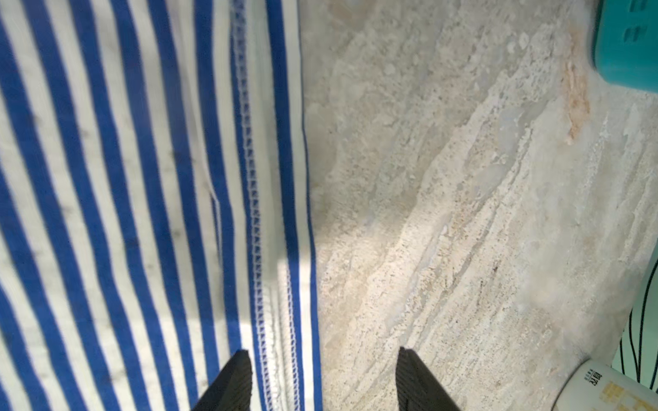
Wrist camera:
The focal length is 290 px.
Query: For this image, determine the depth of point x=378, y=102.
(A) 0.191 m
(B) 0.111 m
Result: B
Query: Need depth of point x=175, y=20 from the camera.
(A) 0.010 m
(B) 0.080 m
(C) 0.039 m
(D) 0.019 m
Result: B
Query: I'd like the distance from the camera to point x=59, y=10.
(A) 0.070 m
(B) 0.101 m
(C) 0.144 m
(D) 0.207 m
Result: A
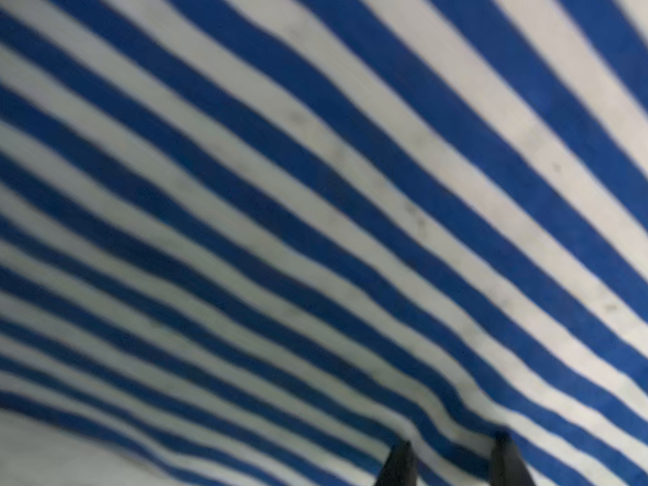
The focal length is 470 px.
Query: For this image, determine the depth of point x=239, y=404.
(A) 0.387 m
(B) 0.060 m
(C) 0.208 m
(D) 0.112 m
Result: D
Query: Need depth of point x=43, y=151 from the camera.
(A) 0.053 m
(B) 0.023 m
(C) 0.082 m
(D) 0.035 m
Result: C
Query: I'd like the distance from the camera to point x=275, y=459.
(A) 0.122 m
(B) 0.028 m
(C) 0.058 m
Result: A
